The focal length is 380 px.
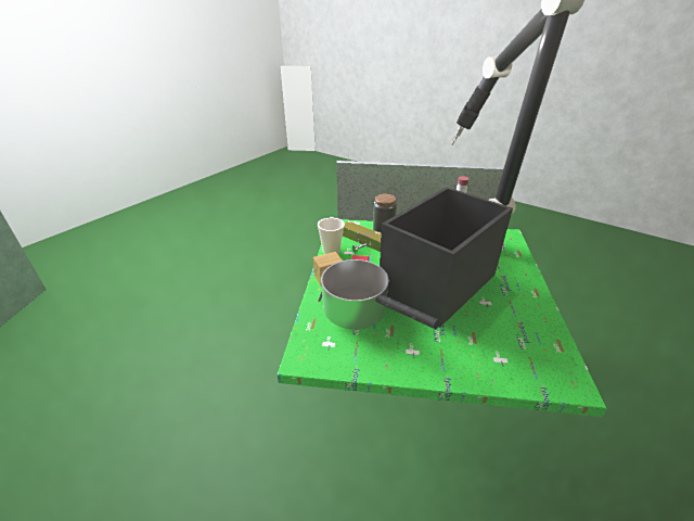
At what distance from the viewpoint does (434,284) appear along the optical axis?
35.53 inches

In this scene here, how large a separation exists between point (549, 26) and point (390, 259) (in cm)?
63.6

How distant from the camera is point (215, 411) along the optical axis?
164.5 cm

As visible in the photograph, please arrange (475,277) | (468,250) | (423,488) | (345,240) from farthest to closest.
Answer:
(423,488) → (345,240) → (475,277) → (468,250)

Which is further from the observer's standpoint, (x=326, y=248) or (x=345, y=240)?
(x=345, y=240)

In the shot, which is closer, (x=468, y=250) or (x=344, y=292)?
(x=468, y=250)

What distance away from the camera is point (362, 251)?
123.7 centimetres

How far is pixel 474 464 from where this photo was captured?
145.7 centimetres

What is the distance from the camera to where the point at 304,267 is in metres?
2.516

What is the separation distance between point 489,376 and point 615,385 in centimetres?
133.5

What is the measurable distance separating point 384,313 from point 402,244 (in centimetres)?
19.1

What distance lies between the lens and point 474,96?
1.223m

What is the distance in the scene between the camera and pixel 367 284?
106.4 centimetres

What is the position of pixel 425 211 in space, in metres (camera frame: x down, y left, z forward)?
(-0.137, -0.218, 1.059)

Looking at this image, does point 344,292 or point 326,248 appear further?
point 326,248

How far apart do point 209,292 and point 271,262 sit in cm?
45.3

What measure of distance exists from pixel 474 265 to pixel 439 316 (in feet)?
0.514

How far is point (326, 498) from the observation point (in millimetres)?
1359

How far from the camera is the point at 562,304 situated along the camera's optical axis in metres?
2.205

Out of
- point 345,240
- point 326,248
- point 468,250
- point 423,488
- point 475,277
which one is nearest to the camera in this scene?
point 468,250

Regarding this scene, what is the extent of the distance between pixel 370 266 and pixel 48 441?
1.543m

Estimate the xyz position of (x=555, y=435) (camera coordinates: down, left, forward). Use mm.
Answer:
(711, -847, 1549)

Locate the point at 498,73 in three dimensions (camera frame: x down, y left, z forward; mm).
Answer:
(-564, -456, 1150)
